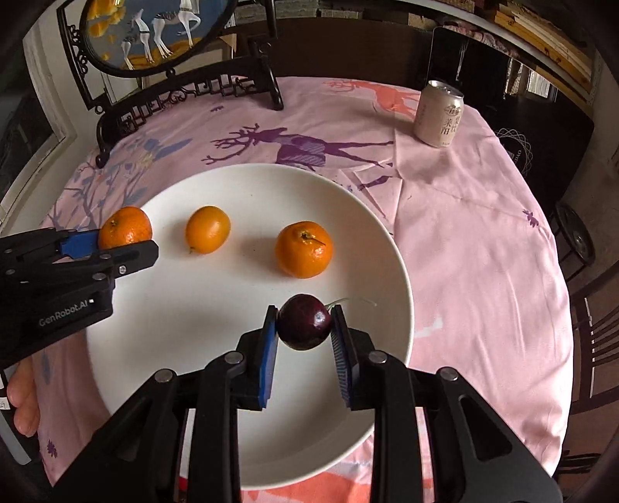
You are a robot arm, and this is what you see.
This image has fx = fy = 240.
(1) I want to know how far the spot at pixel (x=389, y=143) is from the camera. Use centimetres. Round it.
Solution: about 28 cm
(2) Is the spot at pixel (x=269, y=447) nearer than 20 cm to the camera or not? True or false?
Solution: true
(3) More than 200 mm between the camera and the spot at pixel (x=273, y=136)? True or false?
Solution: true
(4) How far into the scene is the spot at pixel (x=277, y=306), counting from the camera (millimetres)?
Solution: about 169 mm
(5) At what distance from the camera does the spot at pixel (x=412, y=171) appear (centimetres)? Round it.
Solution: about 24 cm
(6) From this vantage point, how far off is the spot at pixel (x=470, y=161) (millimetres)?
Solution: about 264 mm
